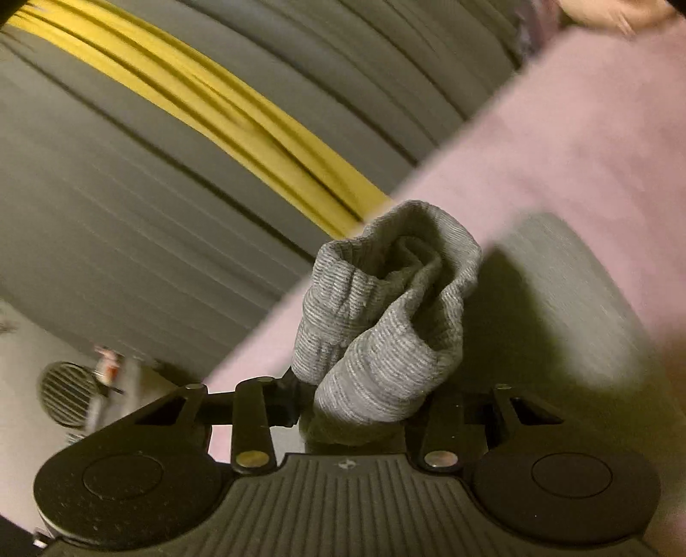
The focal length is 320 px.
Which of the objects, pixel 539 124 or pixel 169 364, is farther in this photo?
pixel 169 364

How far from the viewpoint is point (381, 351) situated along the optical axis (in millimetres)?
82

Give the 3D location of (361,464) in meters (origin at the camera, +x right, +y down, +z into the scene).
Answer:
(0.003, 0.034, 0.057)

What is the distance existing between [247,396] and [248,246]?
48.26 inches

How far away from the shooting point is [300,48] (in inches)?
31.51

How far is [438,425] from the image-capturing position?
70 millimetres

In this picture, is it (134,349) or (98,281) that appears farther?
(134,349)

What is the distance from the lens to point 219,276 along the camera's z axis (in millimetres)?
1312

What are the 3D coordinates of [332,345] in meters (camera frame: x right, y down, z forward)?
(-0.004, 0.017, 0.099)

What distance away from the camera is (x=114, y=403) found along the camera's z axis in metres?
1.38

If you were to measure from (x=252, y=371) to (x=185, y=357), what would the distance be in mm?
1301

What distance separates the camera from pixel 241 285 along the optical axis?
1353 millimetres

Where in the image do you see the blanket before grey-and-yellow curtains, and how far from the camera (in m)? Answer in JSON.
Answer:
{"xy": [172, 142], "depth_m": 0.938}

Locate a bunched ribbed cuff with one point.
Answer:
[382,321]

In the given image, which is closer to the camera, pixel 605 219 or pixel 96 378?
pixel 605 219

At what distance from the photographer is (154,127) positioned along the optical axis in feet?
2.92

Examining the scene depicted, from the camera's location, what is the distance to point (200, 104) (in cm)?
86.0

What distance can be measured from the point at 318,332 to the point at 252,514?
6.1cm
